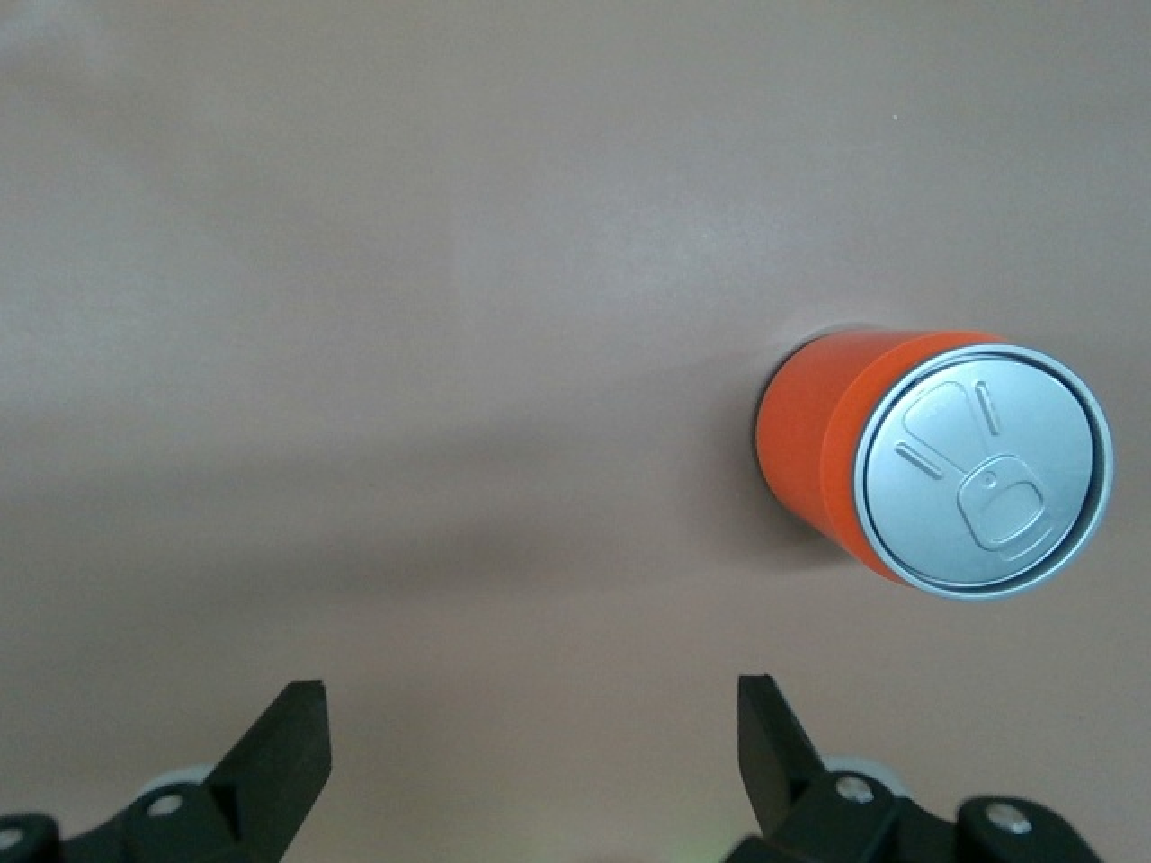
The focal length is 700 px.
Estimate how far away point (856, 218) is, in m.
0.607
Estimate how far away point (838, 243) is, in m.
0.611
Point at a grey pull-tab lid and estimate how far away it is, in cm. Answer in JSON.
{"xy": [984, 466], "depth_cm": 43.2}
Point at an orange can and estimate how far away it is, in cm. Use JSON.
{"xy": [948, 457], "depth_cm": 43.3}
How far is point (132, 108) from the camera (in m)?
0.587
